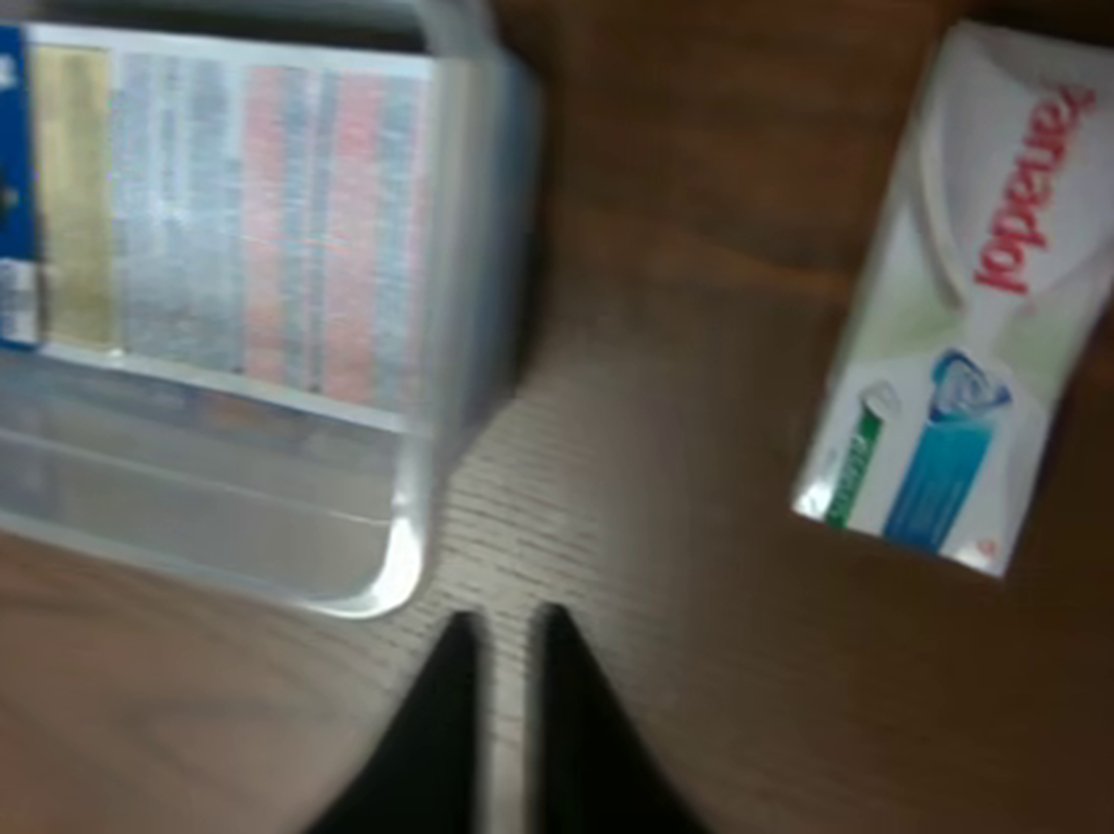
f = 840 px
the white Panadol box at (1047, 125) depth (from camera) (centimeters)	18
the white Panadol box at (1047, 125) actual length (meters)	0.12
